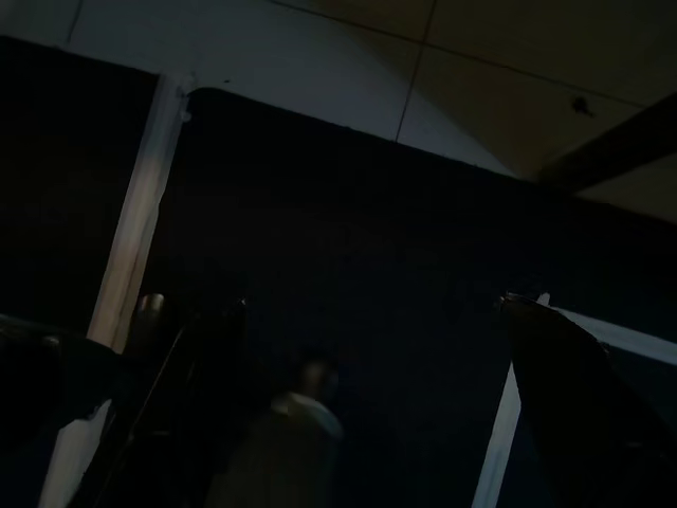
the surface at (255, 234) depth: 70.3cm.
the surface at (342, 157) depth (from camera): 71.8cm.
camera range to the surface at (505, 171): 71.6cm.
